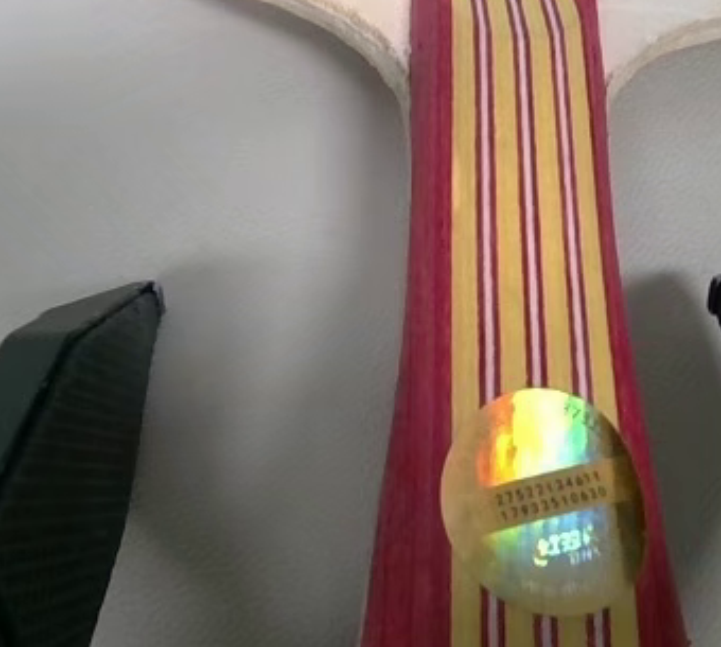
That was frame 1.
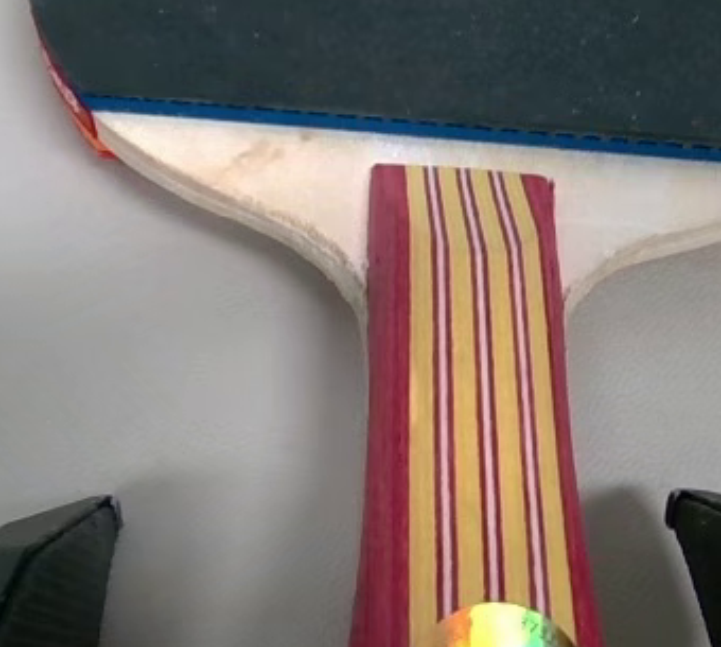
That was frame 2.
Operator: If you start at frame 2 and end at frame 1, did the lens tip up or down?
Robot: down
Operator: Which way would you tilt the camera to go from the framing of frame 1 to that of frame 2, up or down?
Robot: up
